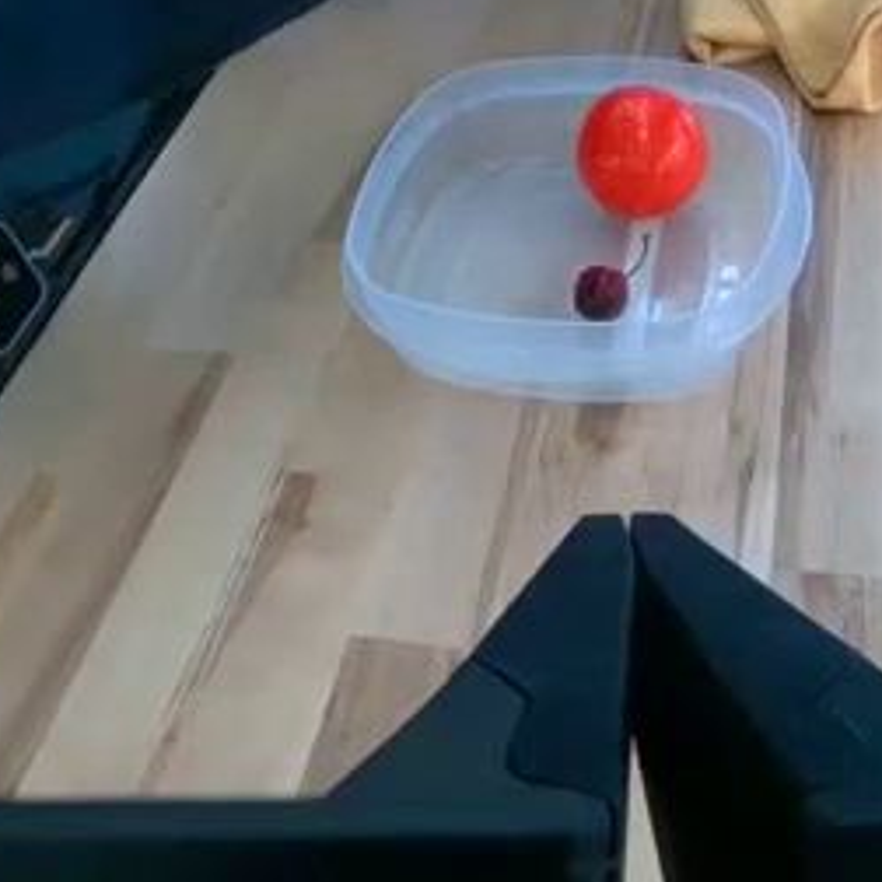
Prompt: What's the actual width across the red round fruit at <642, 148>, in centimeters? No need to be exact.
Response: 5 centimeters

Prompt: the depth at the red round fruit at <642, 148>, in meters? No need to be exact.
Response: 0.46 meters

